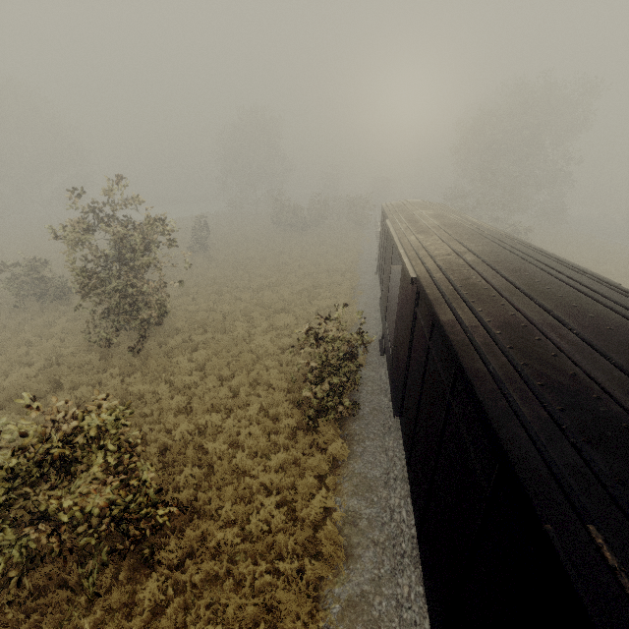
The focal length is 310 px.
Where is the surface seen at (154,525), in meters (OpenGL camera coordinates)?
(-3.19, -4.21, -6.29)

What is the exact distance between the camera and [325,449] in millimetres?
8938

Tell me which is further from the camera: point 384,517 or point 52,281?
point 52,281

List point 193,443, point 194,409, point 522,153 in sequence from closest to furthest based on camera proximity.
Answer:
point 193,443 < point 194,409 < point 522,153

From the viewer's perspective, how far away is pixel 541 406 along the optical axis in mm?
2686

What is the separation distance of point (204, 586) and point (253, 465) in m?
2.66

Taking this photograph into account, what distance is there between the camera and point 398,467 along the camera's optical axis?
781 cm

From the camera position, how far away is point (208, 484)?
817cm

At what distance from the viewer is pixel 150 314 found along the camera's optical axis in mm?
12953

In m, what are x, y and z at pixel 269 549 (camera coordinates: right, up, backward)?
(-0.95, -5.02, -6.71)

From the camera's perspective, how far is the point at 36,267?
57.4 ft

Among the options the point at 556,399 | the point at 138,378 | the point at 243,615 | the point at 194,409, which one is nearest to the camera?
the point at 556,399

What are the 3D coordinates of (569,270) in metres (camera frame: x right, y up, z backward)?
(4.85, 0.83, -5.98)

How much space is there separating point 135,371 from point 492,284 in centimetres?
1248

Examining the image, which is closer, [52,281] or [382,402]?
[382,402]

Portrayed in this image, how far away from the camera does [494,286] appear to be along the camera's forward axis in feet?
16.3

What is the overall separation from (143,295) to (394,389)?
437 inches

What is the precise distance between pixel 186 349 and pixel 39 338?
7.08 m

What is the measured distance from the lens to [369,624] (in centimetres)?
523

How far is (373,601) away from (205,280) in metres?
20.2

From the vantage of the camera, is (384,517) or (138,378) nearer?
(384,517)
